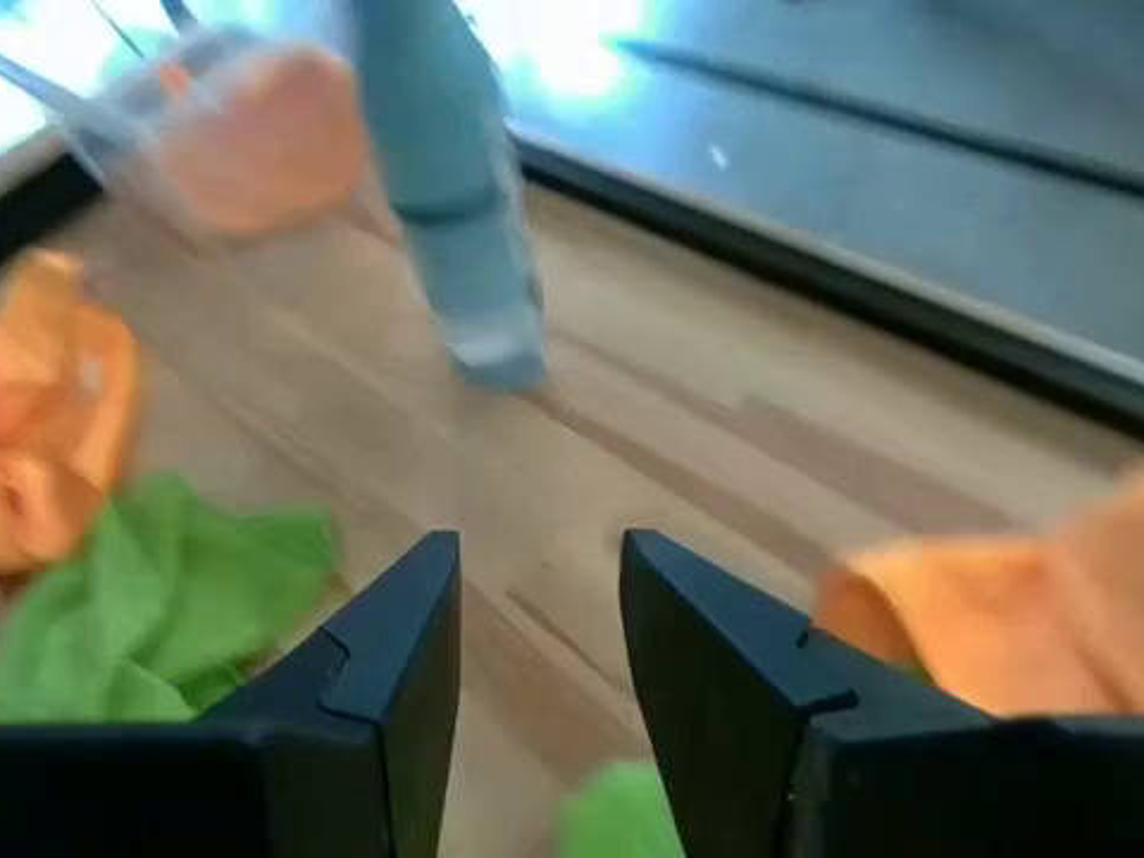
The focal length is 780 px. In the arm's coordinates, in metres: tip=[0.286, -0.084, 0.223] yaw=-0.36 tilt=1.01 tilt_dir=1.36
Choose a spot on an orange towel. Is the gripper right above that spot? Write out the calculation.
Orange towel: pixel (1061, 620)
Where the gripper would land: (642, 820)
Offset right in the image ≈ 0.156 m
Offset up in the image ≈ 0.059 m
Image right, in the arm's axes = (cos(yaw), sin(yaw)) = (cos(-0.36), sin(-0.36)) = (0.936, -0.352)
Image up, in the arm's axes = (-sin(yaw), cos(yaw)) = (0.352, 0.936)
Move = offset right * image right + offset up * image up = 0.156 * (0.936, -0.352) + 0.059 * (0.352, 0.936) = (0.167, 0.000) m
New position = tip + move = (0.286, -0.084) + (0.167, 0.000) = (0.453, -0.084) m
Distance to move = sqrt(0.167^2 + 0.000^2) = 0.167 m
Lined up (within 0.02 m)? 0.167 >= 0.02, so no
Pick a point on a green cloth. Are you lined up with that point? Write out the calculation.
Green cloth: pixel (139, 623)
Where the gripper would land: (642, 820)
Offset right in the image ≈ -0.214 m
Offset up in the image ≈ 0.086 m
Image right, in the arm's axes = (cos(yaw), sin(yaw)) = (cos(-0.36), sin(-0.36)) = (0.936, -0.352)
Image up, in the arm's axes = (-sin(yaw), cos(yaw)) = (0.352, 0.936)
Move = offset right * image right + offset up * image up = -0.214 * (0.936, -0.352) + 0.086 * (0.352, 0.936) = (-0.170, 0.156) m
New position = tip + move = (0.286, -0.084) + (-0.170, 0.156) = (0.116, 0.072) m
Distance to move = sqrt((-0.170)^2 + 0.156^2) = 0.231 m
Lined up (within 0.02 m)? 0.231 >= 0.02, so no
